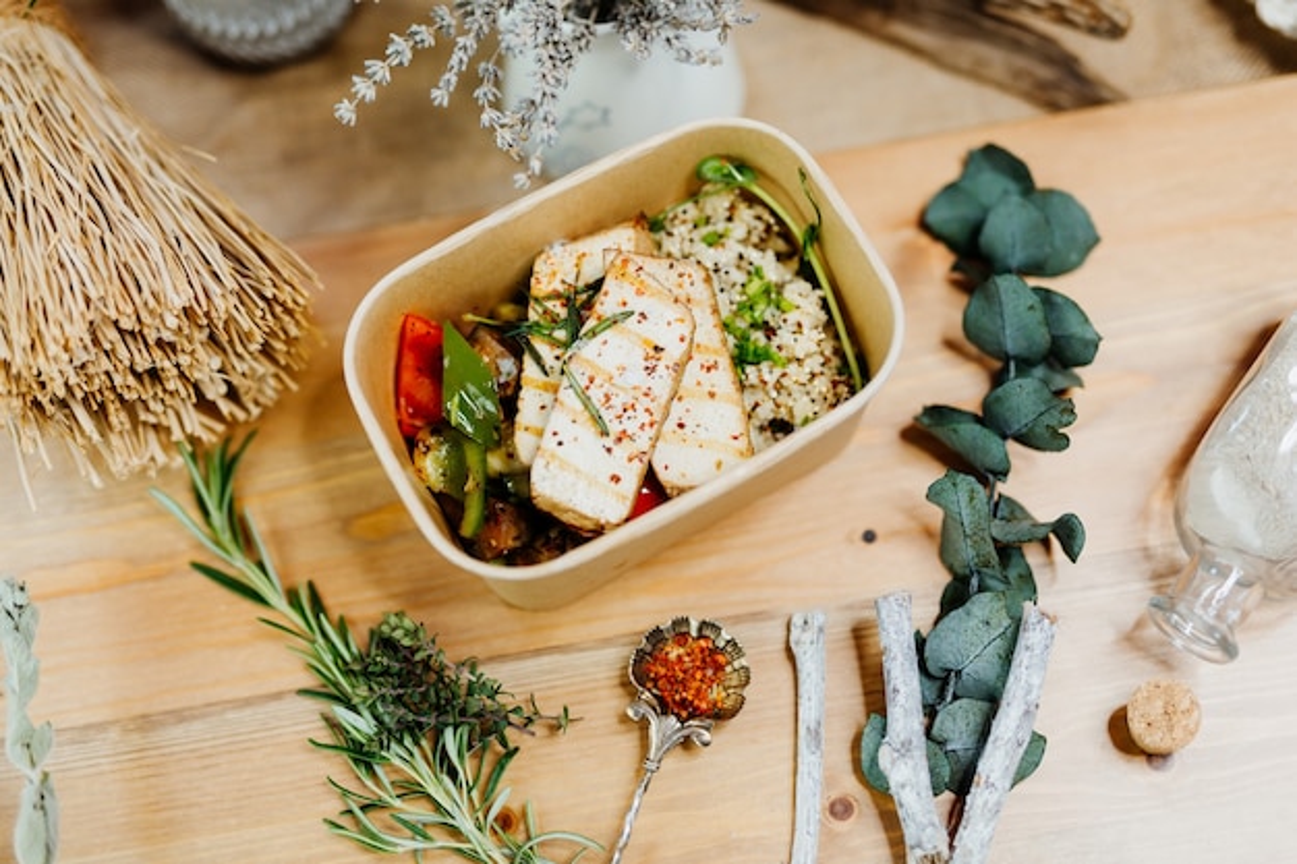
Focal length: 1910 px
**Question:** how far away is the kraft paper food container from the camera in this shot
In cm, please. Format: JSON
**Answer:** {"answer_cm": 65.0}

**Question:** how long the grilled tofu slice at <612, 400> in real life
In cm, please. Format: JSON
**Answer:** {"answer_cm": 8.2}

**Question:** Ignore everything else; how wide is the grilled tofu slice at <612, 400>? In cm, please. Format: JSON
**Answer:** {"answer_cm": 3.5}

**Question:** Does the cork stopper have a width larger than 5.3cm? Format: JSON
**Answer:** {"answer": false}

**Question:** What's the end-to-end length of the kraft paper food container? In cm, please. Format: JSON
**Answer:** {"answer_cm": 17.6}

